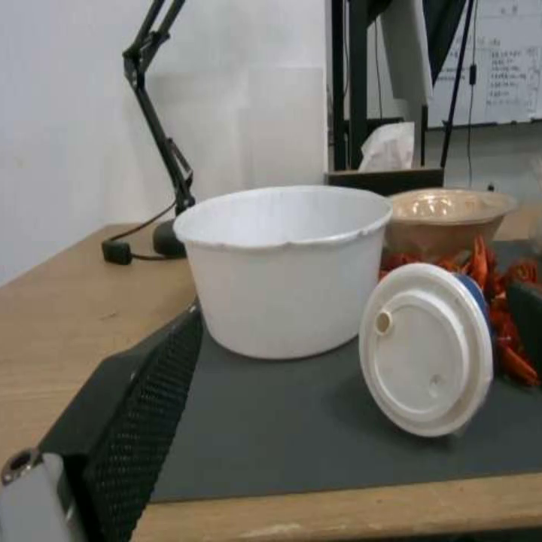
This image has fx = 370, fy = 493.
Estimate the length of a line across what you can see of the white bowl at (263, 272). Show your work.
True span ≈ 17.2 cm
Edge pixels: (192, 275), (377, 269)
Apparent span = √((377 - 192)² + (275 - 269)²) = 185 px
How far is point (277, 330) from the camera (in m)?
0.321
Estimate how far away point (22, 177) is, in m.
0.786
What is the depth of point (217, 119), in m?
0.770
